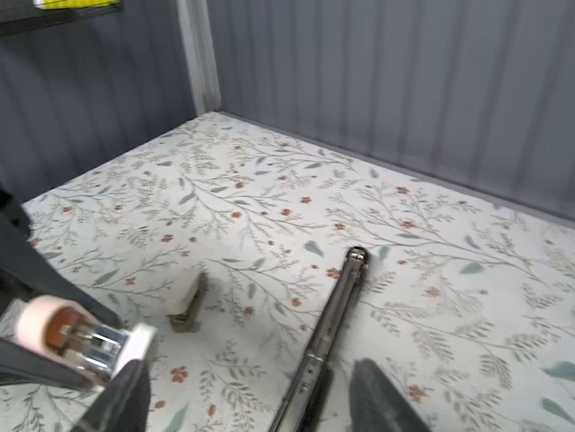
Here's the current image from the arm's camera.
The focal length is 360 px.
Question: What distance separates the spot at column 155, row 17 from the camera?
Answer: 707 mm

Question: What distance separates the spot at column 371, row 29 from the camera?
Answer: 557 mm

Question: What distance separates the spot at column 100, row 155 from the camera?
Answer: 722 mm

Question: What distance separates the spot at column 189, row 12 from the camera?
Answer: 748 mm

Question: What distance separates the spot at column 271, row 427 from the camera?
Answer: 303 mm

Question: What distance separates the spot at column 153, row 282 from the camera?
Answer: 449 mm

